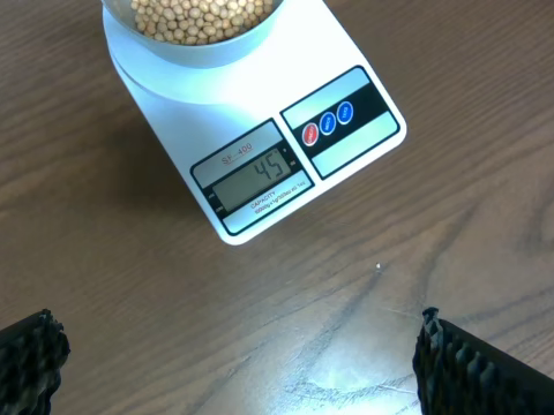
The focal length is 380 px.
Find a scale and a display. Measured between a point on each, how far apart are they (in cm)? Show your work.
Scale: pixel (271, 122), depth: about 25.6 cm
Display: pixel (269, 168), depth: about 25.5 cm
Difference across the image: about 3.2 cm
Depth difference = 25.6 - 25.5 = 0.1 cm
Distance = sqrt(difference across the image^2 + depth difference^2) = sqrt(3.2^2 + 0.1^2) = 3.2 cm
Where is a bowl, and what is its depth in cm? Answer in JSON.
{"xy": [212, 55], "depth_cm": 21.5}
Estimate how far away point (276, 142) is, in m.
0.256
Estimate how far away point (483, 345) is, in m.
0.078
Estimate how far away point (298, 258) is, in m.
0.264
